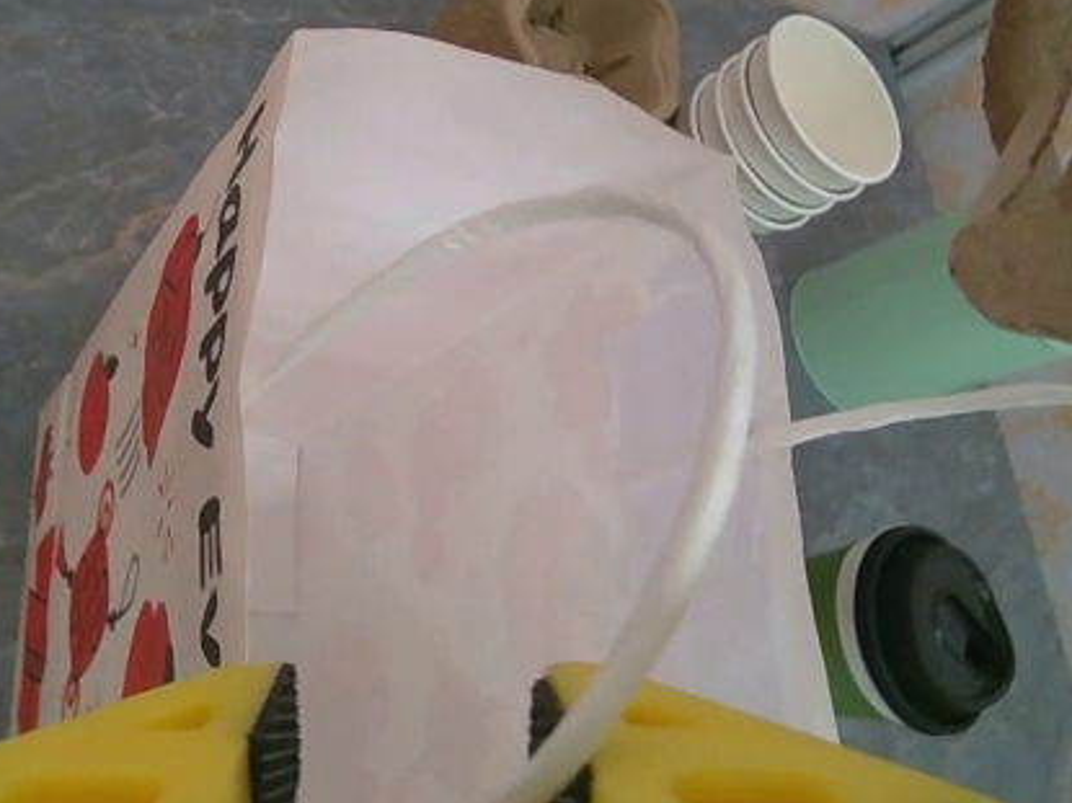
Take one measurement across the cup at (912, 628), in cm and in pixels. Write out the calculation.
Real size ≈ 8.7 cm
Edge pixels: (891, 531), (936, 735)
Size in pixels = √((936 − 891)² + (735 − 531)²) = 209 px
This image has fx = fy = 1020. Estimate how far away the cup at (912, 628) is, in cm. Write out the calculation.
Depth = focal length × real size / size in pixels = 1020 × 8.7 / 209 = 42.5 cm
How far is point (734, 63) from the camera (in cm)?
48.0
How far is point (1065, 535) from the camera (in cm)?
76.3
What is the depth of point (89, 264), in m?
0.428
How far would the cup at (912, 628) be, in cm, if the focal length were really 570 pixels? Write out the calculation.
Depth = focal length × real size / size in pixels = 570 × 8.7 / 209 = 23.7 cm
